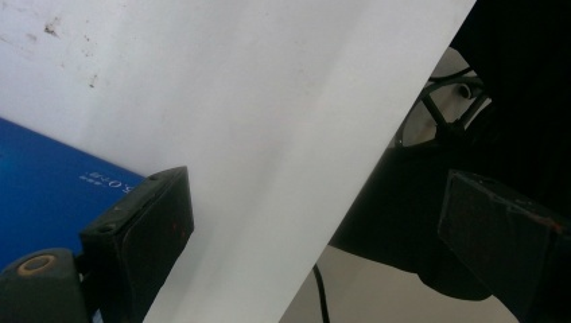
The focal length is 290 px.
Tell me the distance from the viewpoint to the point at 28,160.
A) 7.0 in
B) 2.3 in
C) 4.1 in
A
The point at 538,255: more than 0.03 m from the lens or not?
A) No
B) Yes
B
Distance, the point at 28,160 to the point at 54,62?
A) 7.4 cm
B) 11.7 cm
A
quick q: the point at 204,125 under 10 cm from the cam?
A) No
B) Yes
A
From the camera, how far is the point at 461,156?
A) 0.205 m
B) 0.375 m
B
